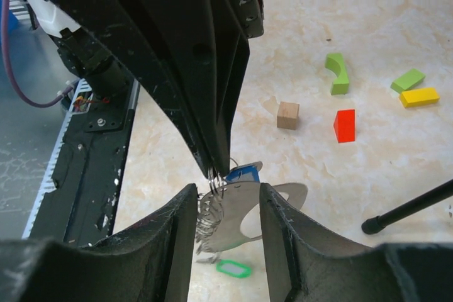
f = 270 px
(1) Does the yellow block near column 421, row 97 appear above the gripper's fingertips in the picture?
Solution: yes
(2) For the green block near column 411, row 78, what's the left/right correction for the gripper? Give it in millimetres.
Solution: right 293 millimetres
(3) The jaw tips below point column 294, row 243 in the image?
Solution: no
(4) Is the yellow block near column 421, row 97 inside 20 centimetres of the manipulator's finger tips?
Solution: no
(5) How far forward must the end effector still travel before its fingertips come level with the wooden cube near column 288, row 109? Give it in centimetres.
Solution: 23.8 centimetres
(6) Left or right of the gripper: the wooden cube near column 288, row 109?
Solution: right
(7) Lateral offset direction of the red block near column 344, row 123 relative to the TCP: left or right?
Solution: right
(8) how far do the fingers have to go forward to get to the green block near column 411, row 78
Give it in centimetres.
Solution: 29.8 centimetres
